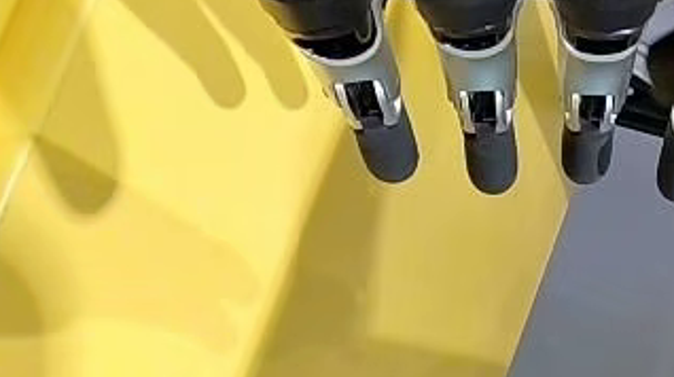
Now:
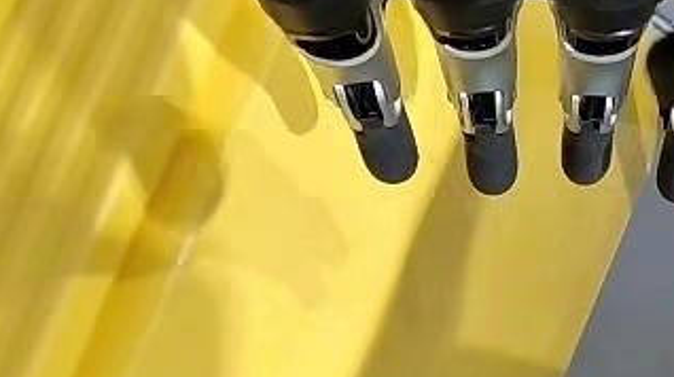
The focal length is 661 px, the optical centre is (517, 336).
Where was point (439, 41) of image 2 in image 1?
on the gripper
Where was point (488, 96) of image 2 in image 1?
on the gripper
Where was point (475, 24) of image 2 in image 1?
on the gripper
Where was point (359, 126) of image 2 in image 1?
on the gripper
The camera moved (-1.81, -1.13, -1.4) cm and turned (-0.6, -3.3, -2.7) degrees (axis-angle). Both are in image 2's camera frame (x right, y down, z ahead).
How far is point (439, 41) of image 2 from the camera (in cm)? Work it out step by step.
In image 1: it moves with the camera, so can't triangulate
Depth by eye: about 14.2 cm
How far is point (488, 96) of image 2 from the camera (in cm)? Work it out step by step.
In image 1: it moves with the camera, so can't triangulate
Depth by eye: about 15.9 cm
